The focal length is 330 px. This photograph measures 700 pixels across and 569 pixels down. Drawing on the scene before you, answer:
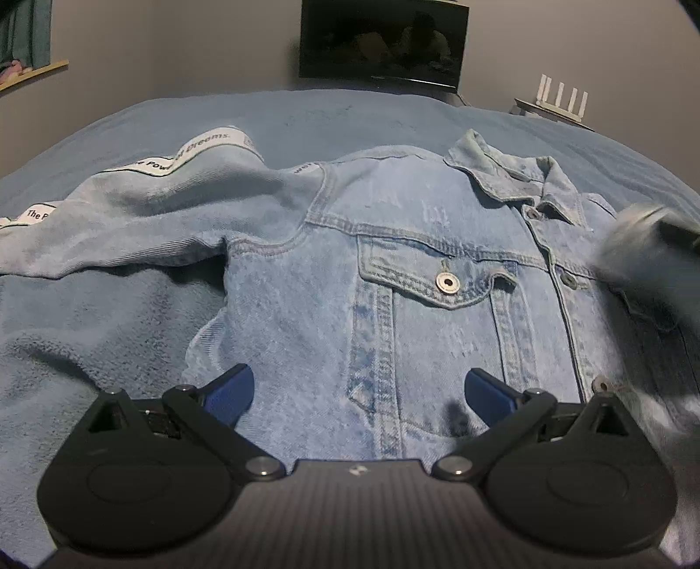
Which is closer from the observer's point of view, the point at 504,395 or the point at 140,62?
the point at 504,395

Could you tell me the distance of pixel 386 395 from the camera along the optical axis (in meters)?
0.168

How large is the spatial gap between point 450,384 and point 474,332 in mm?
45

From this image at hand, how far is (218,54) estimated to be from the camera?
1373mm

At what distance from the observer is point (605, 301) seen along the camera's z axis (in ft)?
0.751

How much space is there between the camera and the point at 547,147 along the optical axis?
55.5 centimetres

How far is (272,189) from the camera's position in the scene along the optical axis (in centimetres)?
24.9

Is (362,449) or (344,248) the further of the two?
(344,248)

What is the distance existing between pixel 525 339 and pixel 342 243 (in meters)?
0.150

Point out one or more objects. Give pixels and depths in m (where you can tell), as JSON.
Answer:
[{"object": "light blue denim jacket", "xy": [394, 272], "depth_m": 0.231}, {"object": "dark screen", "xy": [380, 42], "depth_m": 1.195}, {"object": "teal curtain", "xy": [26, 43]}, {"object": "blue blanket", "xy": [306, 118], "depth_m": 0.508}, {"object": "white lettered band", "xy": [155, 166]}]

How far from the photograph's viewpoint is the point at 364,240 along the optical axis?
0.818ft

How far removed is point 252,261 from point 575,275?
0.269 m

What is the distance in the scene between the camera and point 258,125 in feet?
1.566

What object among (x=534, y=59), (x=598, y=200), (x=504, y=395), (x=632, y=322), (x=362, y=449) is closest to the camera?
(x=504, y=395)

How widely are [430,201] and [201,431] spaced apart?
291mm

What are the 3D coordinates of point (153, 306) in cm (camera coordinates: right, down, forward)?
(-12.3, 0.8, 17.2)

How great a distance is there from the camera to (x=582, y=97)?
1192 millimetres

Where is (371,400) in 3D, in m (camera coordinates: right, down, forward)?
(0.009, 0.056, 0.164)
